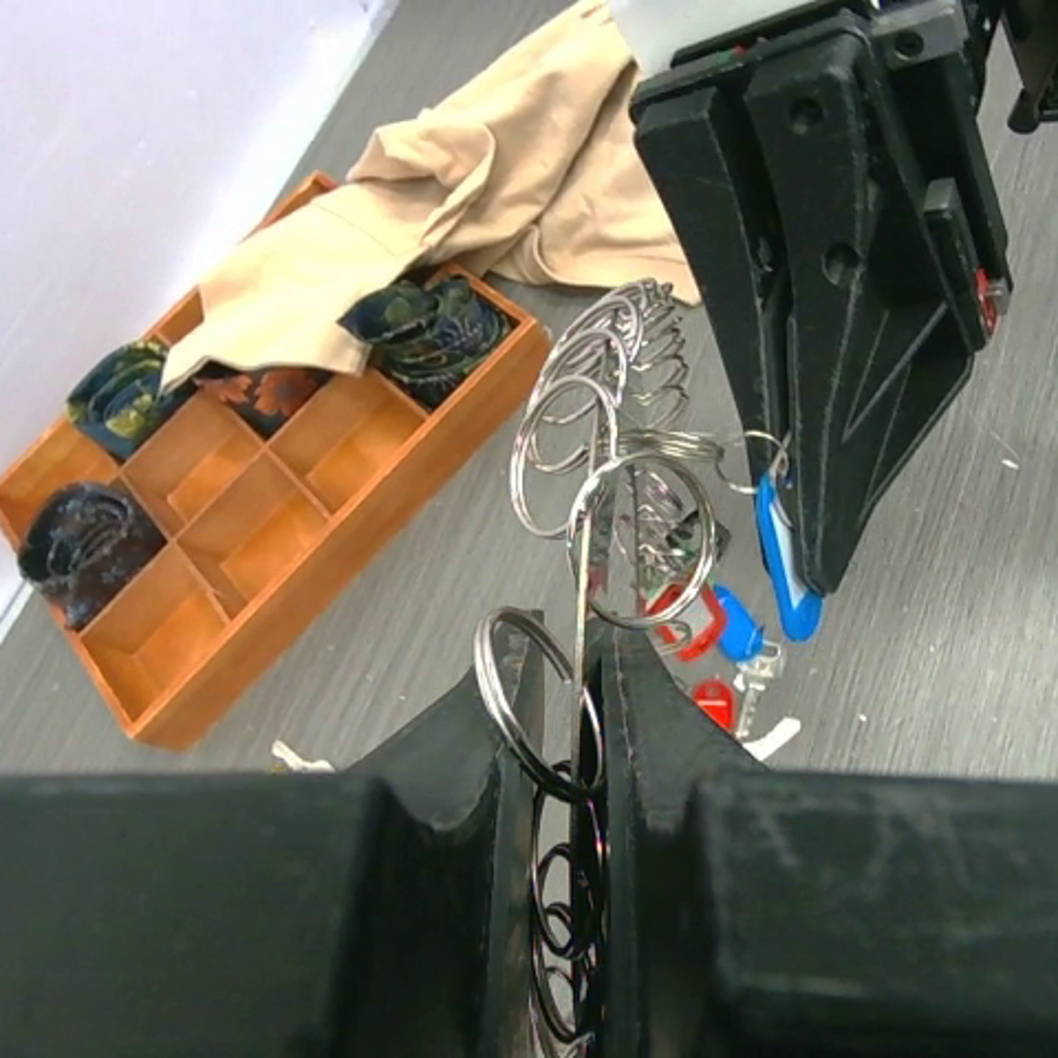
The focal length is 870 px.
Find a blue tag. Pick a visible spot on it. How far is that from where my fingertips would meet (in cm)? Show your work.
Where the fingertips would meet: pixel (562, 632), depth ≈ 14.9 cm
Blue tag: pixel (799, 605), depth ≈ 22.0 cm
Forward = object depth - fingertip depth = 22.0 - 14.9 = 7.1 cm
Right of the fingertips ≈ 5.9 cm
Down from the fingertips ≈ 0.1 cm
Total distance = √(forward² + right² + down²) = √(7.1² + 5.9² + 0.1²) = 9.2 cm
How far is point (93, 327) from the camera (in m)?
0.658
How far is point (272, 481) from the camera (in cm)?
57.1
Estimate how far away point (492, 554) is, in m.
0.531
